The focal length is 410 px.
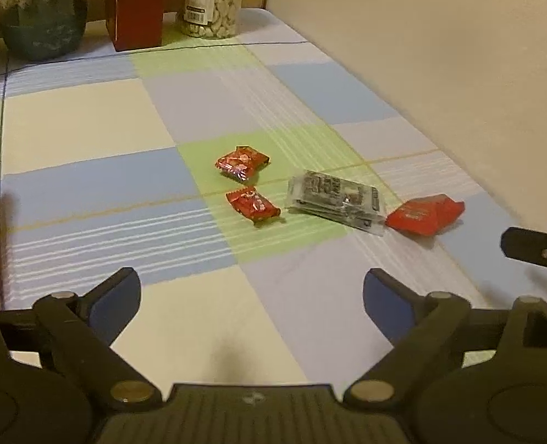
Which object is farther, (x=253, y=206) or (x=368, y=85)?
(x=368, y=85)

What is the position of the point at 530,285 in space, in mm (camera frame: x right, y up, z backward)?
(243, -66, -330)

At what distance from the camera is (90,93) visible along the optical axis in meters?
0.42

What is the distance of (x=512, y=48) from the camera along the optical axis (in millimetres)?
342

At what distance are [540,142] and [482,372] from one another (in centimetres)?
38.2

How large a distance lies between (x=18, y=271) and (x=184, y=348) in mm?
135

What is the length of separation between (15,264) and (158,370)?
13.5 centimetres

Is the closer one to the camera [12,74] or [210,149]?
[210,149]

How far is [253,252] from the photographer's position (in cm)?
31.2

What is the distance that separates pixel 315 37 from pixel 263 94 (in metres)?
0.21

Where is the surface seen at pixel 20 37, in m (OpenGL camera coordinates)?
(-0.325, 0.230, -0.414)

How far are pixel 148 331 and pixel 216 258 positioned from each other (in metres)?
0.08

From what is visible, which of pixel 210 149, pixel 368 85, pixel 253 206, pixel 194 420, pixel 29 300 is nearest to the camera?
pixel 194 420

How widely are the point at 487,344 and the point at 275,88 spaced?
0.45m

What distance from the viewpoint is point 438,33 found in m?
0.42

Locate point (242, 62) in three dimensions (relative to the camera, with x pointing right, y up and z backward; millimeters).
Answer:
(-41, 216, -528)

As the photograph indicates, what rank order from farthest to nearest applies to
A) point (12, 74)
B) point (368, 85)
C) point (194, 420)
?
point (368, 85), point (12, 74), point (194, 420)

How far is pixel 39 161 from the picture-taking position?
1.098 ft

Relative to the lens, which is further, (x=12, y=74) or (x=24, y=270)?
(x=12, y=74)

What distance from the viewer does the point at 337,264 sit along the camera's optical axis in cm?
31.8

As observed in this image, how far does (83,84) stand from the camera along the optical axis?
17.04 inches

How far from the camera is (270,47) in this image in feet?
1.89

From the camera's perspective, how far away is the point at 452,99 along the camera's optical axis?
432 millimetres
